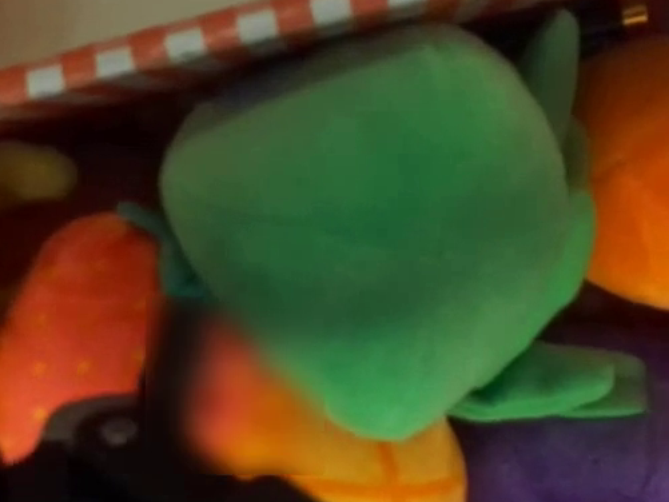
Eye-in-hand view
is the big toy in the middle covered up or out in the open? out in the open, on top
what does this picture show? a close-up of colorful soft toys piled together, with a big green one in the middle, orange ones around it and a red one with yellow spots on the left.
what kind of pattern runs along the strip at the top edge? it has a checked pattern of white and reddish-orange squares.
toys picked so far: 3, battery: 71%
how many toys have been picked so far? 3 toys have been picked so far.
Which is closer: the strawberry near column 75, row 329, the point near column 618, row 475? strawberry
